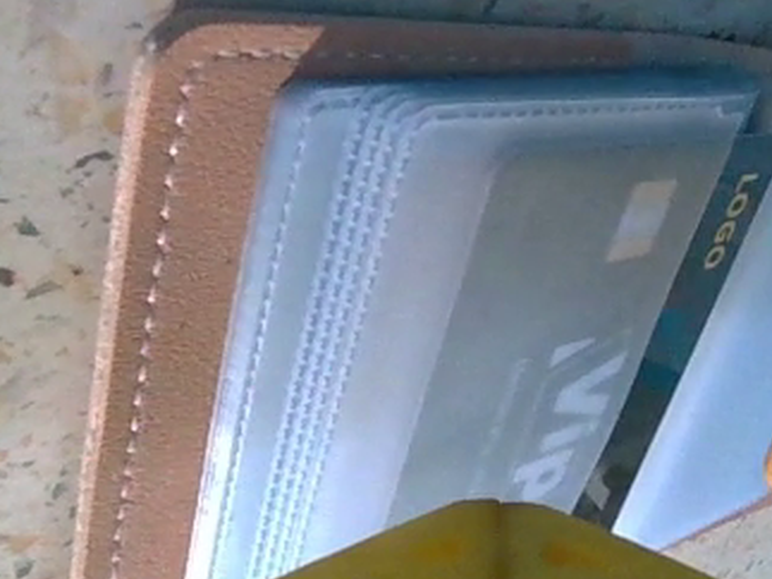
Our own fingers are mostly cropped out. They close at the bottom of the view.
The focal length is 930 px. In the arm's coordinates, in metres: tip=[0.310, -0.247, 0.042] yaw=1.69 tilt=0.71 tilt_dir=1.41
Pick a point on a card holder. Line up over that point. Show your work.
Card holder: pixel (151, 357)
Spot straight below the gripper: (396, 441)
Offset right in the picture ≈ -0.021 m
Offset up in the picture ≈ 0.021 m
Picture right, in the arm's axes = (cos(yaw), sin(yaw)) = (cos(1.69), sin(1.69)) = (-0.119, 0.993)
Picture up, in the arm's axes = (-sin(yaw), cos(yaw)) = (-0.993, -0.119)
Move = offset right · picture right + offset up · picture up = -0.021 · (-0.119, 0.993) + 0.021 · (-0.993, -0.119) = (-0.018, -0.023) m
New position = tip + move = (0.310, -0.247) + (-0.018, -0.023) = (0.292, -0.270) m
Distance to move = √((-0.018)² + (-0.023)²) = 0.029 m
Already lined up (within 0.02 m)? 0.029 ≥ 0.02, so no
